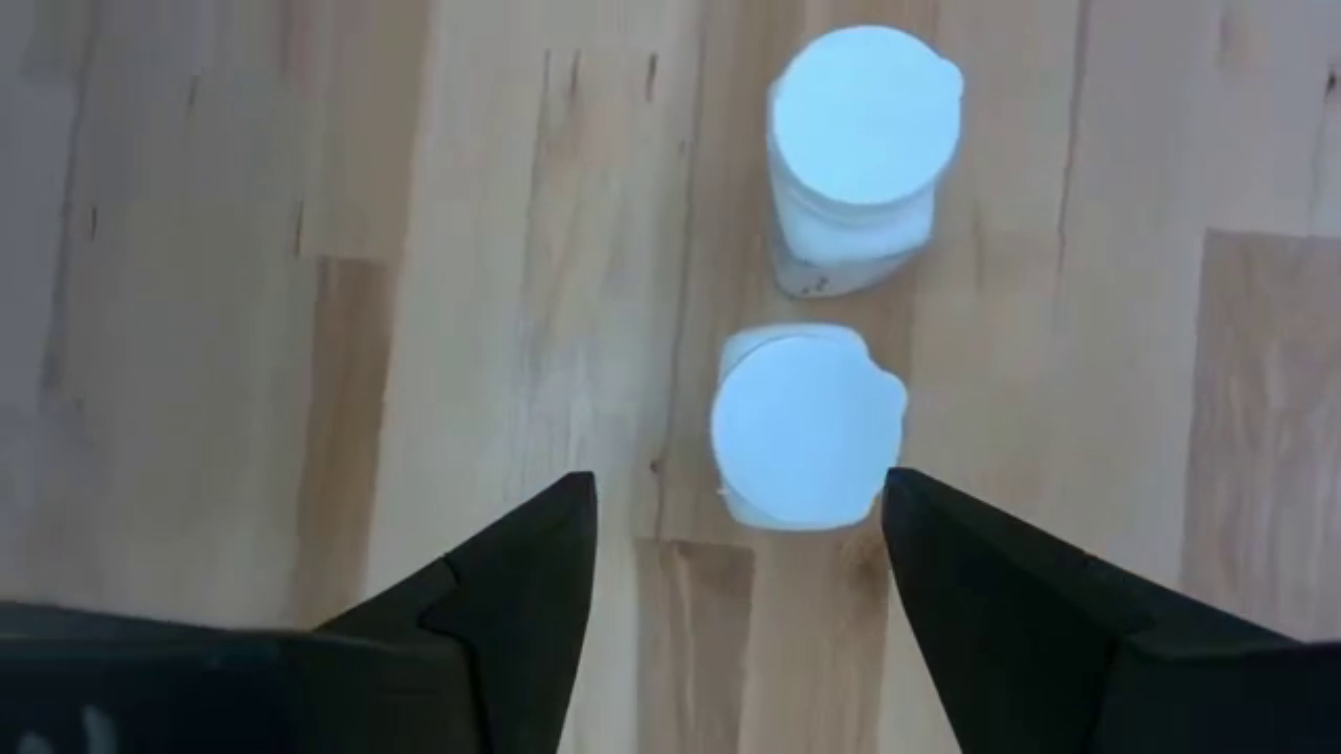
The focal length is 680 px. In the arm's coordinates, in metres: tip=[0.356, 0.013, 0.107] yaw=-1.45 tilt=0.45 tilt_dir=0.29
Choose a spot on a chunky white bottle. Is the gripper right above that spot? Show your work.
Chunky white bottle: at (868, 91)
Spot straight below the gripper: (739, 492)
Error right in the image ≈ 0.027 m
Error up in the image ≈ 0.081 m
Image right, in the arm's axes = (cos(yaw), sin(yaw)) = (cos(-1.45), sin(-1.45)) = (0.121, -0.993)
Image up, in the arm's axes = (-sin(yaw), cos(yaw)) = (0.993, 0.121)
Move = error right × image right + error up × image up = 0.027 × (0.121, -0.993) + 0.081 × (0.993, 0.121) = (0.084, -0.017) m
Target = tip + move = (0.356, 0.013) + (0.084, -0.017) = (0.440, -0.004) m
Distance to move = √(0.084² + (-0.017)²) = 0.086 m
Lined up (within 0.02 m)? 0.086 ≥ 0.02, so no
